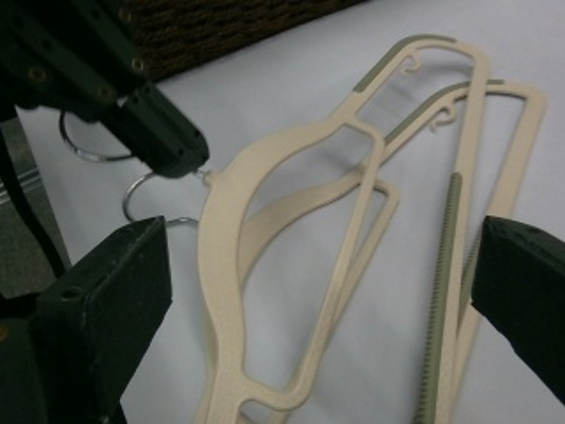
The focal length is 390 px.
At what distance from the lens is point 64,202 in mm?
244

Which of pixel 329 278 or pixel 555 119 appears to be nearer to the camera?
pixel 329 278

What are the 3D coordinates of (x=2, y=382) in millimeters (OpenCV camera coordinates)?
(-37, 23, 51)

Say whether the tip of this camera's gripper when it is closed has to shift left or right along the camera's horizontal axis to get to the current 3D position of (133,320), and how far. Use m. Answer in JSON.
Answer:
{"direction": "left", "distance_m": 0.040}

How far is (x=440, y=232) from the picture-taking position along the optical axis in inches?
8.11

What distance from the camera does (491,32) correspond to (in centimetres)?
32.5

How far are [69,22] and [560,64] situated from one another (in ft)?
1.083

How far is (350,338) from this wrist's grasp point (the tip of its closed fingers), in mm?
83

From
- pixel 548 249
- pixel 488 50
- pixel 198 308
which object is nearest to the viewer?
pixel 548 249

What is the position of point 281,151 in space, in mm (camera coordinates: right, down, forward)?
(0, -29, 183)

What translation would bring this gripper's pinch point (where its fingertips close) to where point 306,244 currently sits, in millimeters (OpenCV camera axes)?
(3, 11, 96)

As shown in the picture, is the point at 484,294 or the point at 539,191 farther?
the point at 539,191

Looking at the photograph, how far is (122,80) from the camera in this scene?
0.529 feet

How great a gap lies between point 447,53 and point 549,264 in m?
0.287

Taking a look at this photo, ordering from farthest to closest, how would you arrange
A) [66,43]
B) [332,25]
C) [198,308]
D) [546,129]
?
[332,25]
[546,129]
[198,308]
[66,43]

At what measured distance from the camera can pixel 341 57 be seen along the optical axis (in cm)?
32.0

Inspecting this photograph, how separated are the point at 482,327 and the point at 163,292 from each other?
0.484 feet

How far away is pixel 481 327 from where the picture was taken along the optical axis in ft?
0.567

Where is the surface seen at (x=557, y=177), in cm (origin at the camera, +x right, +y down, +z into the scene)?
(16.2, -2.0, 22.2)

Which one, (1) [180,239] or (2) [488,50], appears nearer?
(1) [180,239]

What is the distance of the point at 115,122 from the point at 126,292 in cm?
10.0

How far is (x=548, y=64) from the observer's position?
0.291m

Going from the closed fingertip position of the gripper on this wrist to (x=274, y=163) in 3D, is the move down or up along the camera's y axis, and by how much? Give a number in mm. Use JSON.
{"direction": "up", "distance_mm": 29}

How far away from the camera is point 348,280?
193 millimetres

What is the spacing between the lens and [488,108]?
0.266 m
